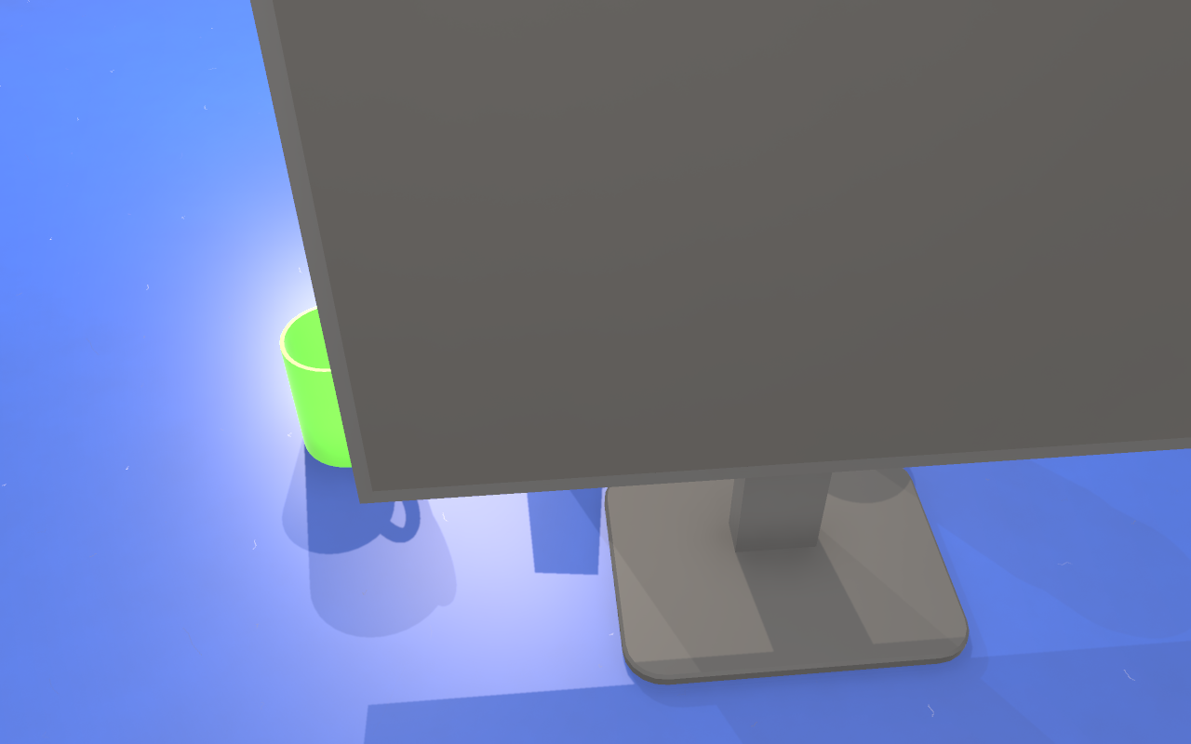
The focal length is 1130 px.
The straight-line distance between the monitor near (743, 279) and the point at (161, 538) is 451 mm.
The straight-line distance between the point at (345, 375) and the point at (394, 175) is 130 mm.
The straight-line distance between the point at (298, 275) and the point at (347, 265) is 457 mm.
